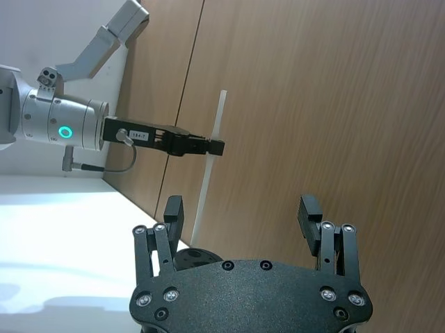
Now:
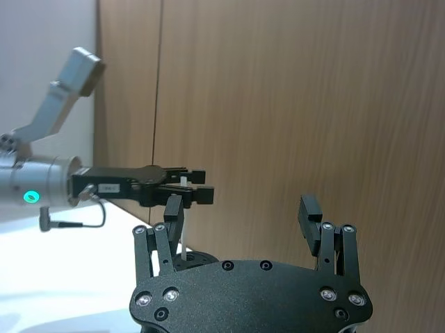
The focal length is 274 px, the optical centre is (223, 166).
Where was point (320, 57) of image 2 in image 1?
[352, 79]
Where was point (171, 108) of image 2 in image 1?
[195, 108]
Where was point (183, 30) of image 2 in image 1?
[220, 35]
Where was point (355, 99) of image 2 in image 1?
[381, 124]
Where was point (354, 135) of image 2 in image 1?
[376, 159]
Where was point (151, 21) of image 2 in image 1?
[189, 22]
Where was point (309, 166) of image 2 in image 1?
[326, 182]
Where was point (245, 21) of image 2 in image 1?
[282, 35]
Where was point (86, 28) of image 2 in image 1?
hidden
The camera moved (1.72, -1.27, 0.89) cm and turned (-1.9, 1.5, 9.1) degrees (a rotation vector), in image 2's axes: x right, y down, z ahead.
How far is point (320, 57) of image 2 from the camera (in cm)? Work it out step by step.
Match in image 1: (352, 79)
Lens distortion: small
With the camera's turn undone = (352, 79) rotated by (1.9, -1.5, -9.1) degrees = (329, 51)
Parallax in x = 329 − 320 = 9 px, too small to triangulate
Depth ≈ 41.1 cm
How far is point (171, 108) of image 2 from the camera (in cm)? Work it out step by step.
Match in image 1: (195, 108)
Lens distortion: small
With the camera's turn undone = (195, 108) rotated by (1.9, -1.5, -9.1) degrees = (178, 104)
Parallax in x = 178 − 171 = 7 px, too small to triangulate
Depth ≈ 72.3 cm
